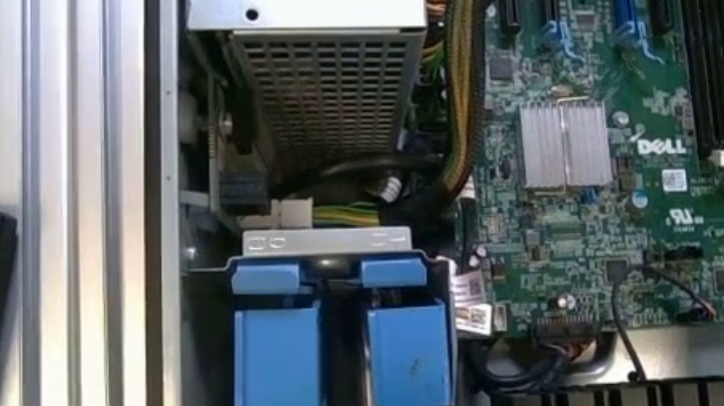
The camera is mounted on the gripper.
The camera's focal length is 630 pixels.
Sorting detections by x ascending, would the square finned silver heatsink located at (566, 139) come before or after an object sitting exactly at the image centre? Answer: After
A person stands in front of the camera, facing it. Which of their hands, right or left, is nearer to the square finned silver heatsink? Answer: Left
